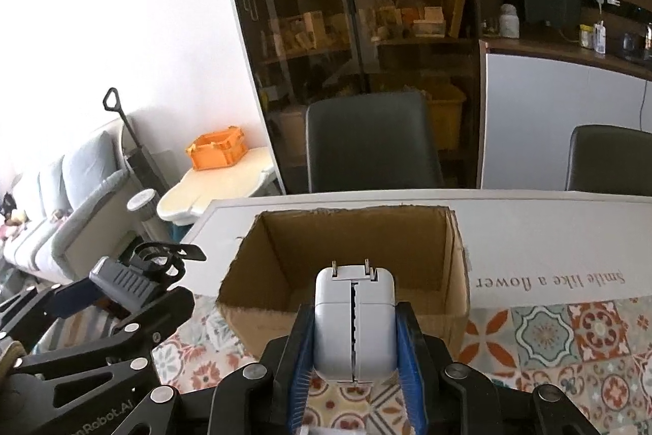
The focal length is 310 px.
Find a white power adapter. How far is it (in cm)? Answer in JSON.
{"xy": [354, 345], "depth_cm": 9.5}
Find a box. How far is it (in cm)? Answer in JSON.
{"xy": [283, 251], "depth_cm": 41.8}
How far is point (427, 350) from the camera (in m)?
0.084
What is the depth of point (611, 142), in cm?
51.6
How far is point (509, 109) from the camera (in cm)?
88.1
